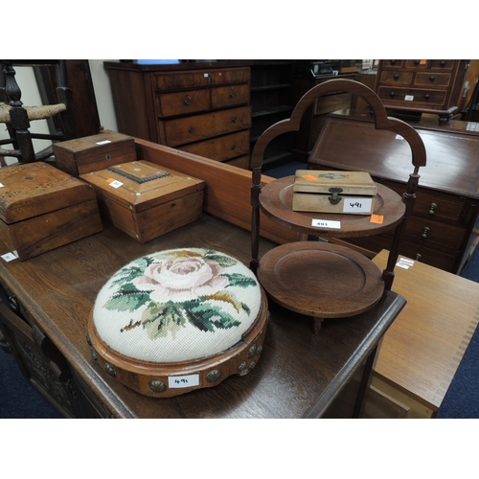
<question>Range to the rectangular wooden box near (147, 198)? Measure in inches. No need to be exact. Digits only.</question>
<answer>46</answer>
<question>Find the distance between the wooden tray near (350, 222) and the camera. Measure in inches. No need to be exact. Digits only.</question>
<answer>32</answer>
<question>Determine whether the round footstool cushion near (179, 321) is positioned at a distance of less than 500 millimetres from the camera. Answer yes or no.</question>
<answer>No</answer>
